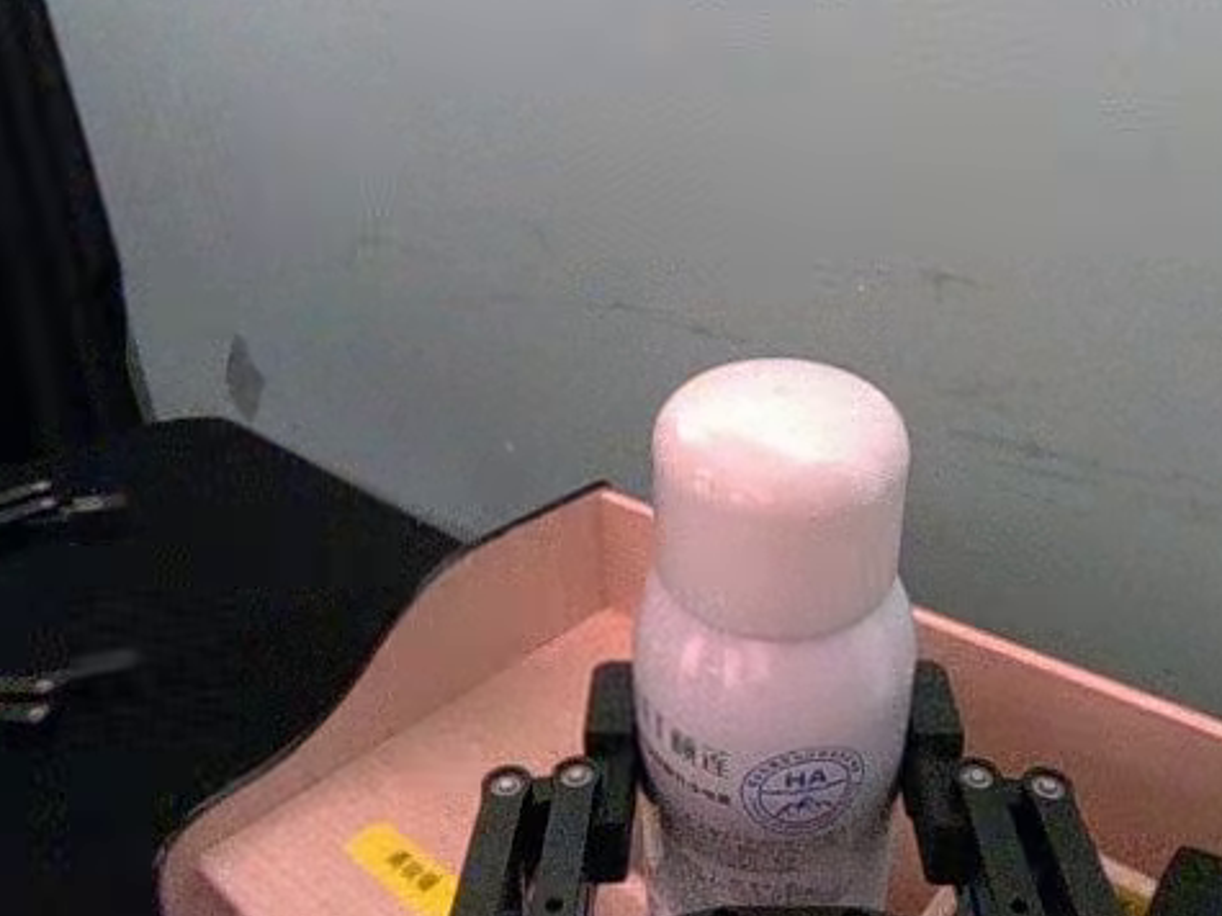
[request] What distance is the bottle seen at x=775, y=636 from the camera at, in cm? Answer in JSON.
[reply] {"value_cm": 12.6}
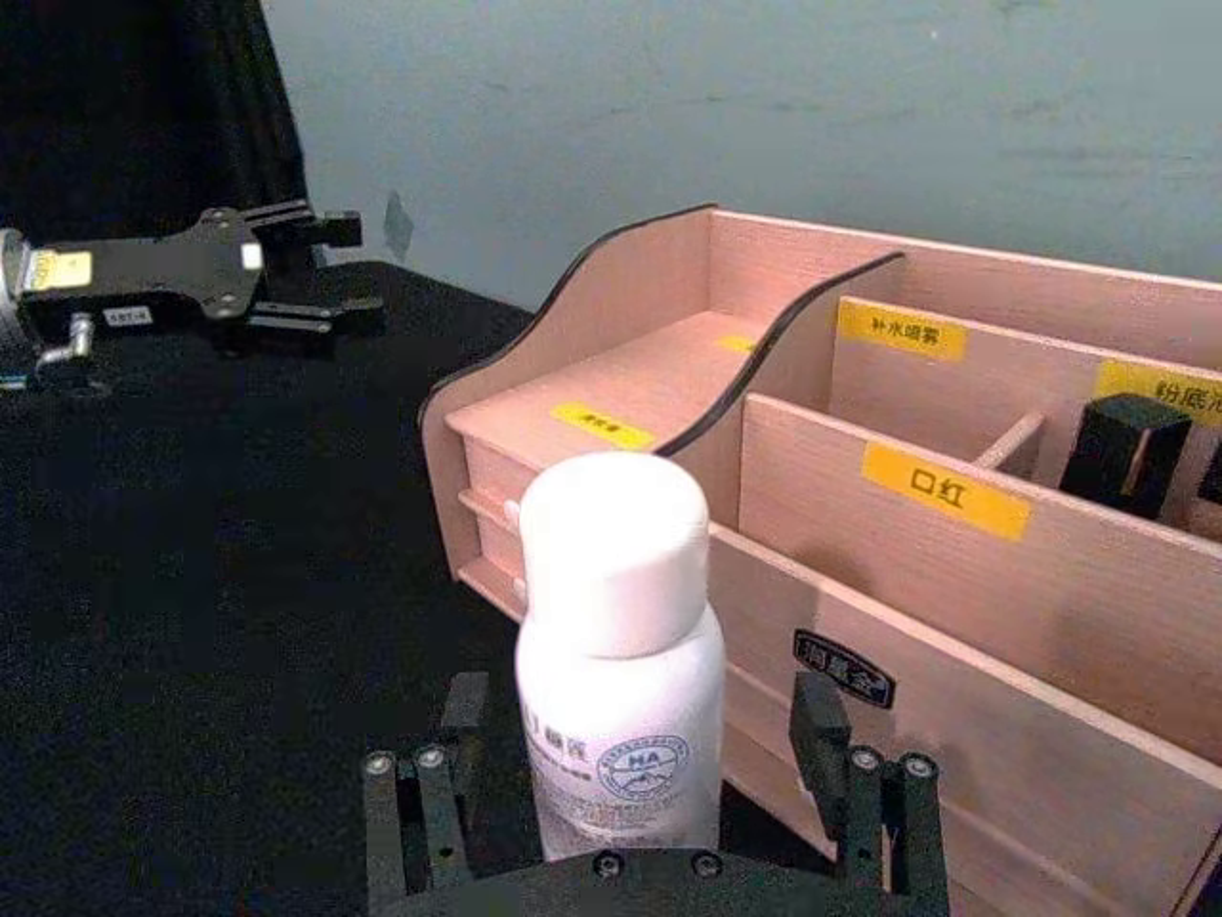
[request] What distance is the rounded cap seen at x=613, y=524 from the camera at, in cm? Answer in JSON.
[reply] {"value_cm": 13.3}
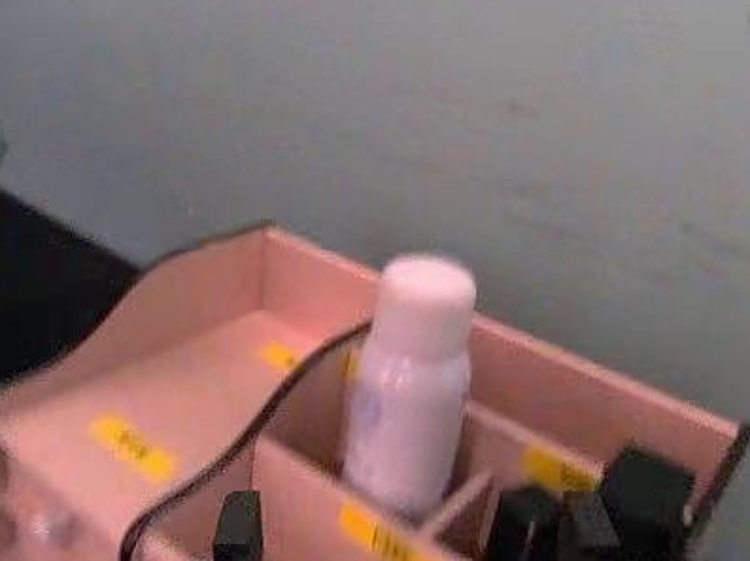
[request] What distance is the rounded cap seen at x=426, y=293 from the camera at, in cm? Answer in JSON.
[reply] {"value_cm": 25.7}
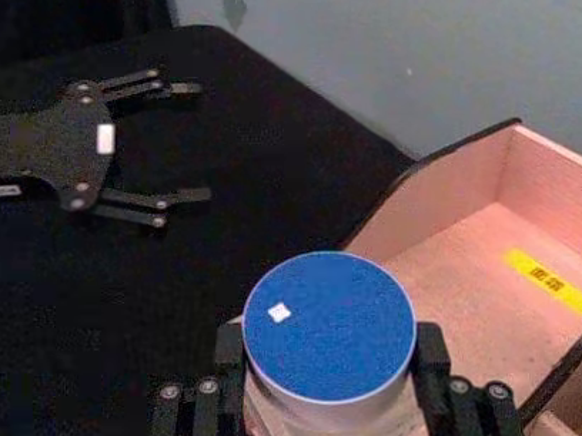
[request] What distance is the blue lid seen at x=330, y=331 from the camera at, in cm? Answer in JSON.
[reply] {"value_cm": 14.8}
